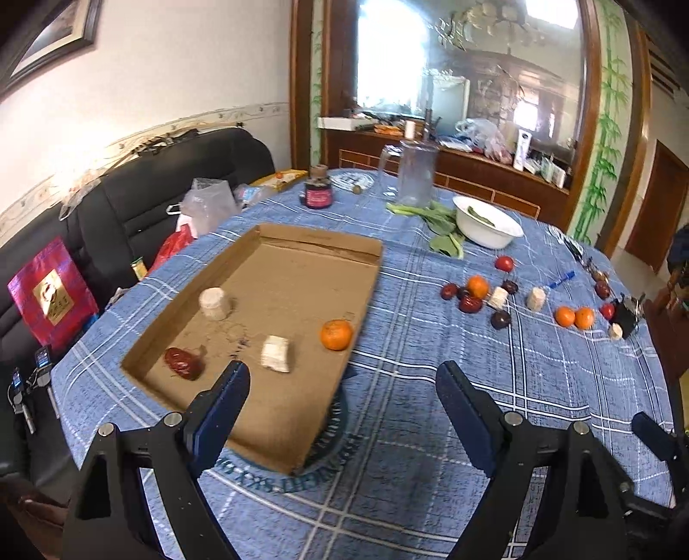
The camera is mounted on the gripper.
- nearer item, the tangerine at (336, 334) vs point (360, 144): tangerine at (336, 334)
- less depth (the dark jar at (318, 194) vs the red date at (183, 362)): red date
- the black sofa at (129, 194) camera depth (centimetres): 77.6
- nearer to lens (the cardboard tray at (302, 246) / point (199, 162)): cardboard tray at (302, 246)
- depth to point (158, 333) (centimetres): 24.0
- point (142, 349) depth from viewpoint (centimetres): 21.8
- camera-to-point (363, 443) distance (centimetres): 19.4
